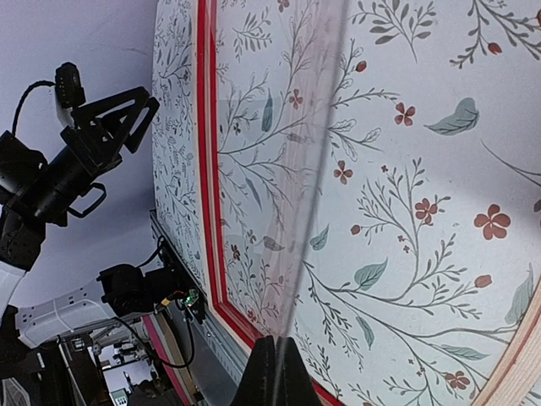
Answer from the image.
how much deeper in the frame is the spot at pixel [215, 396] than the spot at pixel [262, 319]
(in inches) Around 10.7 inches
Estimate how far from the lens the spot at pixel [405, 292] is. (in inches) Around 5.8 inches
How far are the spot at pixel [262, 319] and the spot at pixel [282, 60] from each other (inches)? Around 9.9 inches
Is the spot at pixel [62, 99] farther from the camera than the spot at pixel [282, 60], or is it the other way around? The spot at pixel [62, 99]
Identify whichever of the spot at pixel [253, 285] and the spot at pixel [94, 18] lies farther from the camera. The spot at pixel [94, 18]
